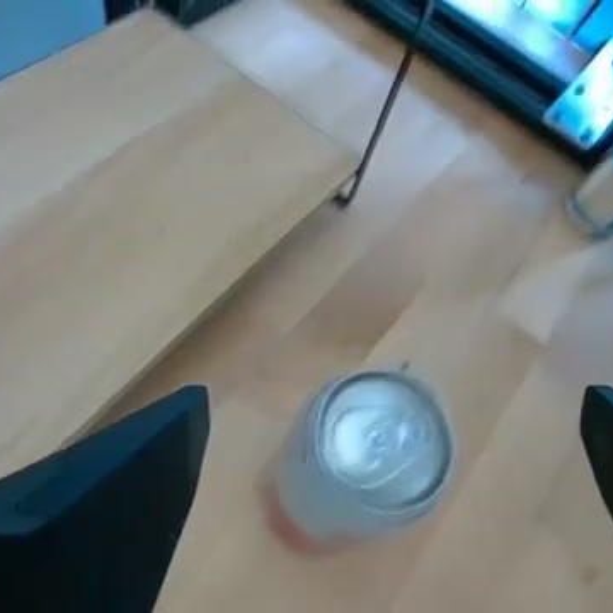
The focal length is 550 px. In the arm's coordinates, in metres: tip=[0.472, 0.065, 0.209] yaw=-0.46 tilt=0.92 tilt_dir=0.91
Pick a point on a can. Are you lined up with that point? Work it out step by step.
Can: at (373, 446)
Spot straight below the gripper: (253, 553)
Offset right in the image ≈ 0.026 m
Offset up in the image ≈ 0.021 m
Image right, in the arm's axes = (cos(yaw), sin(yaw)) = (cos(-0.46), sin(-0.46)) = (0.896, -0.444)
Image up, in the arm's axes = (-sin(yaw), cos(yaw)) = (0.444, 0.896)
Move = offset right × image right + offset up × image up = 0.026 × (0.896, -0.444) + 0.021 × (0.444, 0.896) = (0.033, 0.007) m
Target = tip + move = (0.472, 0.065) + (0.033, 0.007) = (0.505, 0.072) m
Length of the move = √(0.033² + 0.007²) = 0.034 m
Lined up (within 0.02 m)? 0.034 ≥ 0.02, so no
